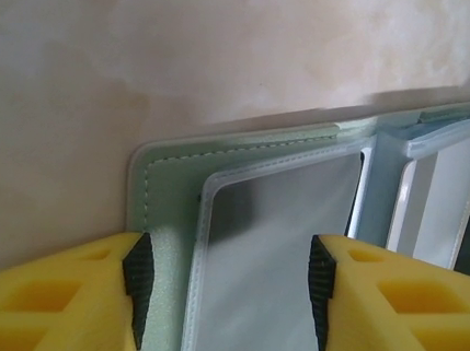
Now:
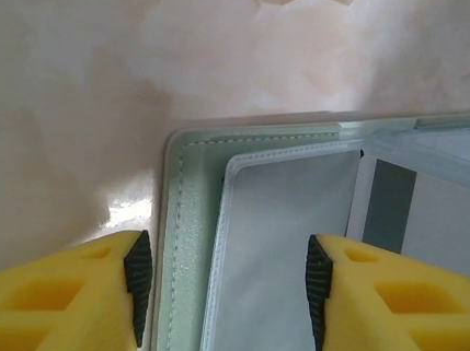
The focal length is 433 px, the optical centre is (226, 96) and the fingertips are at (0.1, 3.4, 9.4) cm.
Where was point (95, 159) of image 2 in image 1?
[50, 176]
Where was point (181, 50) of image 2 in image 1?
[159, 44]
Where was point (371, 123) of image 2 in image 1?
[373, 119]
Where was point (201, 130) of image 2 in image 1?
[172, 143]
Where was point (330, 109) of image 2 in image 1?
[332, 106]
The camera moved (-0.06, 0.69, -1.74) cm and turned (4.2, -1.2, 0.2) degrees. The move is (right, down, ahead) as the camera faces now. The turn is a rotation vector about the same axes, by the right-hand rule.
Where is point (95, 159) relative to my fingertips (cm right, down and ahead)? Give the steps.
Match in image 1: (50, 176)
Lens distortion: small
Without the rotation = (50, 176) rotated by (-4.2, 1.2, -0.2) degrees = (58, 209)
Disparity in y = 209 - 159 = 50 px
Pixels from centre = 209 - 96 = 113 px
Depth = (focal length × move down - pixels from centre × move ahead) / disparity = (433 × 0.69 - 113 × (-1.74)) / 50 = (298.77 - (-196.62)) / 50 = 495.39 / 50 = 9.9 cm
Right of the camera = (x - centre x) × depth / focal length = (95 - 226) × 9.9 / 433 = -3.0 cm
Down from the camera = (y - centre y) × depth / focal length = (159 - 96) × 9.9 / 433 = 1.4 cm
From the fingertips = (right, down, depth) - fingertips = (-3.0, 1.4, 9.9) - (0.1, 3.4, 9.4) = (-3.1, -2.0, 0.5) cm
Between the fingers? maybe
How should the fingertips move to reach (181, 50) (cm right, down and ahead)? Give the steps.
Match in image 1: (159, 44)
Lens distortion: small
Without the rotation = (159, 44) rotated by (-4.2, 1.2, -0.2) degrees = (169, 76)
Disparity in y = 76 - 50 = 26 px
Pixels from centre = 76 - 96 = -20 px
Depth = (focal length × move down - pixels from centre × move ahead) / disparity = (433 × 0.69 - (-20) × (-1.74)) / 26 = (298.77 - 34.8) / 26 = 263.97 / 26 = 10.2 cm
Right of the camera = (x - centre x) × depth / focal length = (181 - 226) × 10.2 / 433 = -1.1 cm
Down from the camera = (y - centre y) × depth / focal length = (50 - 96) × 10.2 / 433 = -1.1 cm
From the fingertips = (right, down, depth) - fingertips = (-1.1, -1.1, 10.2) - (0.1, 3.4, 9.4) = (-1.2, -4.5, 0.8) cm
Between the fingers? no
